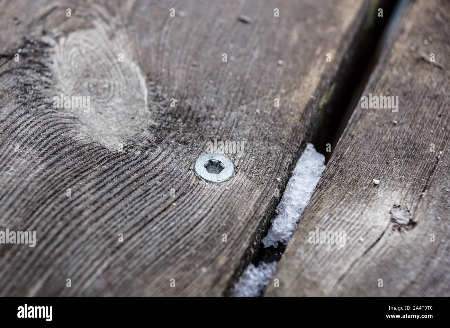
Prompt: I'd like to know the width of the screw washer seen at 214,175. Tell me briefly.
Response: It's about 1.2 cm across.

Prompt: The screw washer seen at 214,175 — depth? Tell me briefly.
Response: The screw washer seen at 214,175 sits about 16.4 cm away.

